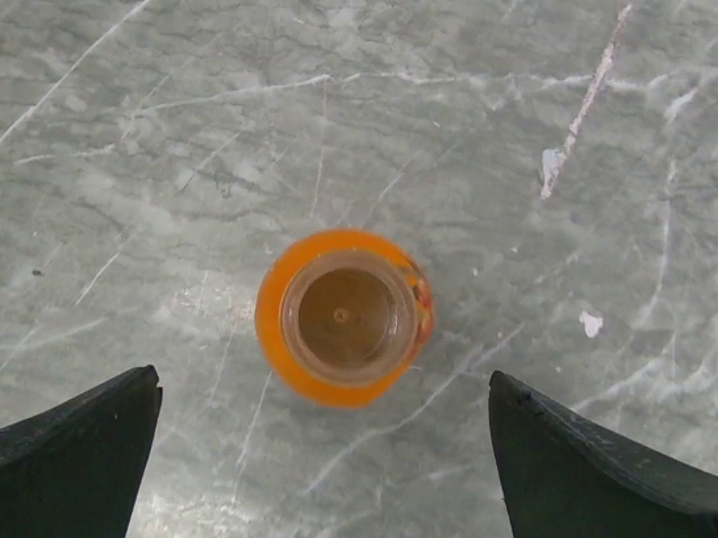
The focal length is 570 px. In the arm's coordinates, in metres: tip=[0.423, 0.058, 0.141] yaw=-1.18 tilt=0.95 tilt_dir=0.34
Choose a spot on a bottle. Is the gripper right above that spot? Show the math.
Bottle: at (345, 320)
Spot straight below the gripper: (320, 379)
Offset right in the image ≈ 0.007 m
Offset up in the image ≈ 0.018 m
Image right, in the arm's axes = (cos(yaw), sin(yaw)) = (cos(-1.18), sin(-1.18)) = (0.381, -0.925)
Image up, in the arm's axes = (-sin(yaw), cos(yaw)) = (0.925, 0.381)
Move = offset right × image right + offset up × image up = 0.007 × (0.381, -0.925) + 0.018 × (0.925, 0.381) = (0.019, 0.000) m
Target = tip + move = (0.423, 0.058) + (0.019, 0.000) = (0.442, 0.058) m
Distance to move = √(0.019² + 0.000²) = 0.019 m
Lined up (within 0.02 m)? 0.019 < 0.02, so yes
